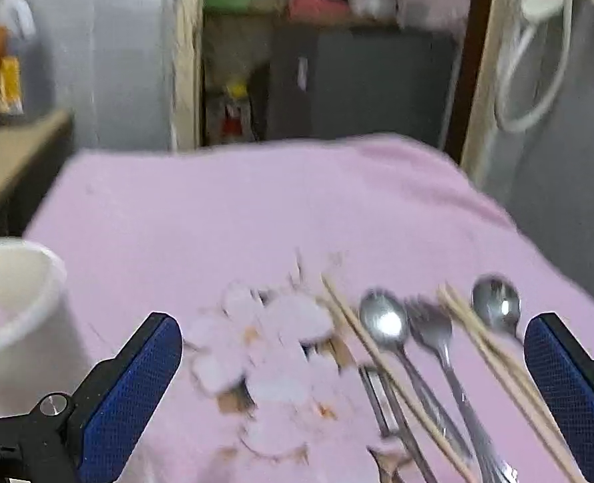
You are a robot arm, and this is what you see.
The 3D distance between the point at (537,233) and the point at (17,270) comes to one thousand seventy-eight millimetres.
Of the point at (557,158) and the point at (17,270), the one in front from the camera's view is the point at (17,270).
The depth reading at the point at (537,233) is nine hundred twenty-six millimetres.
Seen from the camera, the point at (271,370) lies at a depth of two hundred thirty-six millimetres.
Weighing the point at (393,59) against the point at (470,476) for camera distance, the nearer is the point at (470,476).
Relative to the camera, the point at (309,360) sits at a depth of two hundred forty-six millimetres.
